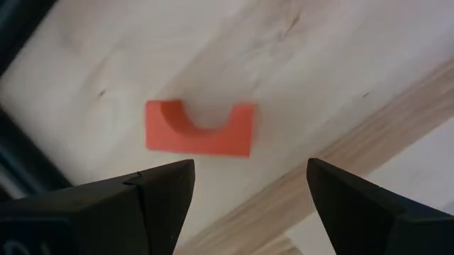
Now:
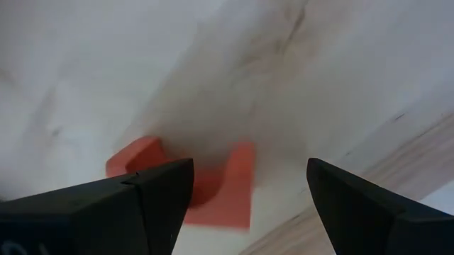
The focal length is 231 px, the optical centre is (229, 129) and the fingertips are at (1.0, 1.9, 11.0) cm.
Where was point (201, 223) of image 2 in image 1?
[211, 152]
